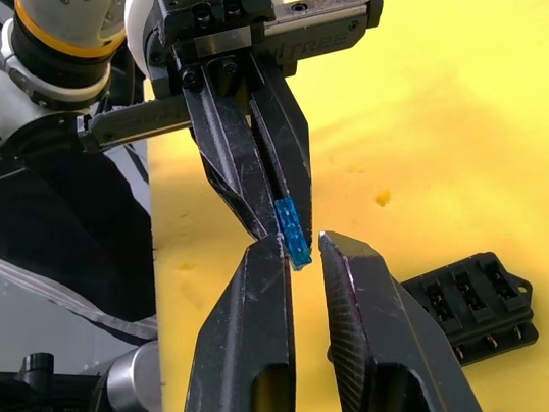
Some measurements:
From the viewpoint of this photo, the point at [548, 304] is 8in away.
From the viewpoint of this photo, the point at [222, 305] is 3in away.
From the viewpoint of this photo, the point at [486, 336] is 8in away.
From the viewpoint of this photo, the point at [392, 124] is 12in away.
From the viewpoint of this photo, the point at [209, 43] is 5in away.
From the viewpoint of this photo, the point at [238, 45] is 5in away.
